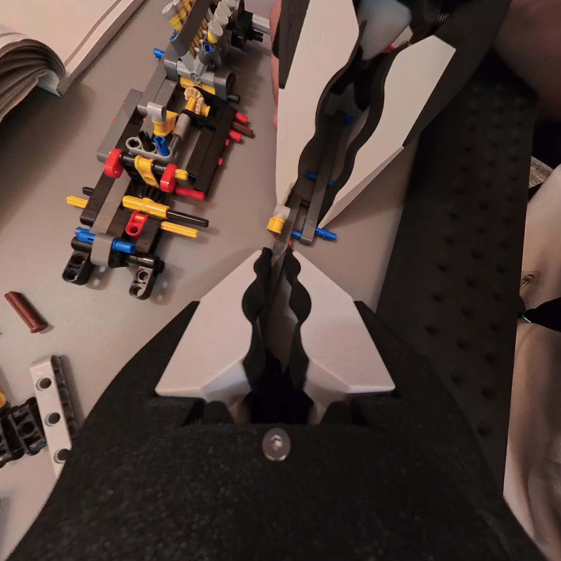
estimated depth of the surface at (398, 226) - 18 cm
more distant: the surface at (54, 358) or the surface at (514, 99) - the surface at (514, 99)
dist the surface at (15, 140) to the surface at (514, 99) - 38 cm
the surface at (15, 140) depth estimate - 13 cm
